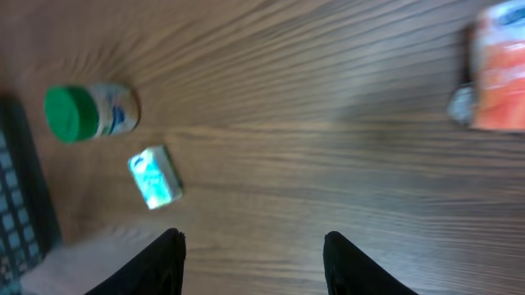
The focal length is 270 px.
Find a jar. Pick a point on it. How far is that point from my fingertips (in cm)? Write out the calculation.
Where the fingertips would meet: pixel (259, 243), depth ≈ 9.5 cm
Jar: pixel (92, 111), depth ≈ 30.2 cm
Forward = object depth − fingertip depth = 30.2 − 9.5 = 20.7 cm
Right of the fingertips ≈ -19.2 cm
Down from the fingertips ≈ -7.4 cm
Straight-line distance = √(forward² + right² + down²) = √(20.7² + (-19.2)² + (-7.4)²) = 29.2 cm
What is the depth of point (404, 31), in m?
0.21
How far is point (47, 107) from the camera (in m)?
0.31
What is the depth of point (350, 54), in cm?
23.1
